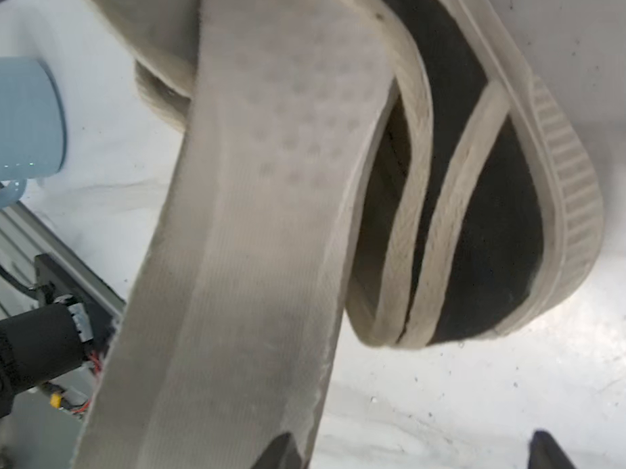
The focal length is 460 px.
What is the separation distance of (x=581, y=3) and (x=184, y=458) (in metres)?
0.172

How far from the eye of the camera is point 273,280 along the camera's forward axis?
0.129 metres

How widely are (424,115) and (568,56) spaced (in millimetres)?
77

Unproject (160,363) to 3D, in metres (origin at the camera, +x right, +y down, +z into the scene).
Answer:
(-0.037, 0.030, 0.130)

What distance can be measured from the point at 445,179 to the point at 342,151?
32 millimetres

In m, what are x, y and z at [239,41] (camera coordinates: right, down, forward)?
(-0.020, -0.053, 0.138)

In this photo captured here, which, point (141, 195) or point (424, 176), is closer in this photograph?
point (424, 176)

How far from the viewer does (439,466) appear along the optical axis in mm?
223

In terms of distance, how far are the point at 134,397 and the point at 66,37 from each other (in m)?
0.372

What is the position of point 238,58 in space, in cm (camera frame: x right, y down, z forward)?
(-2.0, -4.8, 13.8)

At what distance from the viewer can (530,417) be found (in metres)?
0.181

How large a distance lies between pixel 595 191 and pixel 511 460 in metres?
0.123

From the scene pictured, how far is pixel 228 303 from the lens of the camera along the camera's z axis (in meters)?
0.131

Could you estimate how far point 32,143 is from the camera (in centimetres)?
43.9

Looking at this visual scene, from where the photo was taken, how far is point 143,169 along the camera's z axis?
366 millimetres

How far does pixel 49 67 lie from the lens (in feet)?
1.463

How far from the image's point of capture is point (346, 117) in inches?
5.07

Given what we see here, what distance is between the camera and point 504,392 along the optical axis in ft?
0.615

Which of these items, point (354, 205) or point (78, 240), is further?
point (78, 240)

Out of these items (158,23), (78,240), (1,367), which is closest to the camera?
(158,23)

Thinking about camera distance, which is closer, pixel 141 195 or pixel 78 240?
pixel 141 195

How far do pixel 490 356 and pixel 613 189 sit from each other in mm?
85

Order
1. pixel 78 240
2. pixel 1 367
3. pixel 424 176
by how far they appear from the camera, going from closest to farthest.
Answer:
pixel 424 176
pixel 1 367
pixel 78 240
